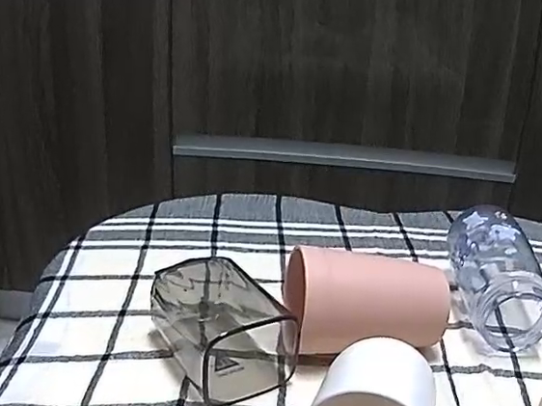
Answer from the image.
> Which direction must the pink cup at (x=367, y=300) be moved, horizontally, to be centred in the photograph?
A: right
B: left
B
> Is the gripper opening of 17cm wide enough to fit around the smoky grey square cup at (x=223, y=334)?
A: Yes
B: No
A
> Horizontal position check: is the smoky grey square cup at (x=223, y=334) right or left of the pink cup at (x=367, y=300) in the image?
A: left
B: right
A
